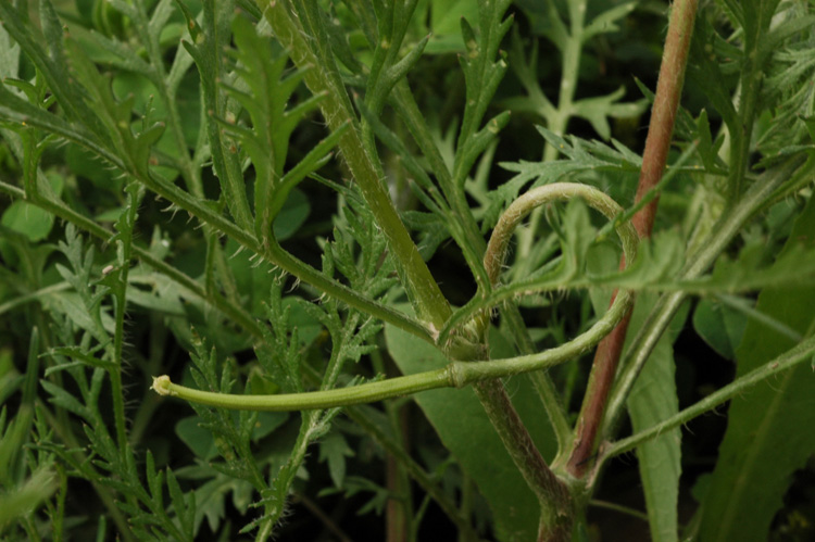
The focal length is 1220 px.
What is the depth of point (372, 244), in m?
0.205
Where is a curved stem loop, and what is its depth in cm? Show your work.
Pixel: (455, 368)
Endpoints: (162, 394), (638, 238)
Size in the image = sqrt((638 - 162)**2 + (394 - 238)**2) = 501 px
Actual size ~ 7.5 cm
Depth = focal length * actual size / size in the image = 1220 * 7.5 / 501 = 18.3 cm
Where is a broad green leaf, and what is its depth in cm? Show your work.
Pixel: (719, 326)
Endpoints: (700, 301), (735, 356)
Size in the image = sqrt((735 - 700)**2 + (356 - 301)**2) = 65 px
Actual size ~ 1.5 cm
Depth = focal length * actual size / size in the image = 1220 * 1.5 / 65 = 28.2 cm
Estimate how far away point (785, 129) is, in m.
0.223
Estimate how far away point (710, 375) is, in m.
0.326
